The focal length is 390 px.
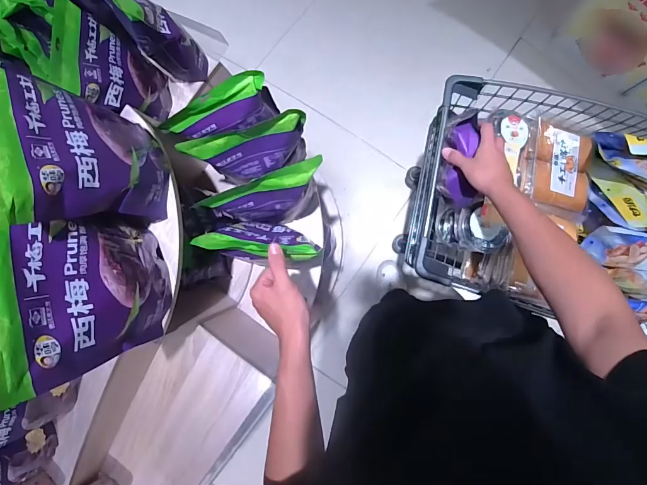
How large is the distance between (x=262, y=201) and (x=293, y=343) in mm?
243

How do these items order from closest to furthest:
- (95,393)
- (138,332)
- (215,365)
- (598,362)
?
1. (598,362)
2. (138,332)
3. (95,393)
4. (215,365)

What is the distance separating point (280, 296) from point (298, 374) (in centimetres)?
9.9

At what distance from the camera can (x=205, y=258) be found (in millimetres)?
695

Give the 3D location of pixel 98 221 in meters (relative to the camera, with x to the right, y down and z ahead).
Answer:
(-0.248, -0.025, 0.374)

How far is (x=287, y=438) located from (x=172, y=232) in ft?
0.986

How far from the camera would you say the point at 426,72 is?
1310 mm

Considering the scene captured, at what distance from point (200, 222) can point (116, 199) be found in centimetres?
26.7

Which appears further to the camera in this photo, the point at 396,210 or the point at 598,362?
the point at 396,210

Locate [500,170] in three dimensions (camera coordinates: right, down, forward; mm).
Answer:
(252, -107, 509)

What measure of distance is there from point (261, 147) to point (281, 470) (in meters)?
0.469

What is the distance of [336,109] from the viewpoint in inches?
53.67

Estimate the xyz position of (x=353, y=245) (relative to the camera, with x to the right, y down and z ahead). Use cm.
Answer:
(10.7, 0.9, 137.2)

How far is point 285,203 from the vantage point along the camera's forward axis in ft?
2.071

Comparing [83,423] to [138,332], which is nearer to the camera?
[138,332]

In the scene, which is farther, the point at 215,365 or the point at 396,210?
the point at 396,210

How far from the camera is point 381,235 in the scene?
4.411 ft

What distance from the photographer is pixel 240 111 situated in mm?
609

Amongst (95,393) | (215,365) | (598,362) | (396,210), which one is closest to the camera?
(598,362)

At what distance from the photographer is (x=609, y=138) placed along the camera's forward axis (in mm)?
584

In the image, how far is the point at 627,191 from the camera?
55.0 centimetres

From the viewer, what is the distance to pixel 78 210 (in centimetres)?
31.5

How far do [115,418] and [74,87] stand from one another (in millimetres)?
590
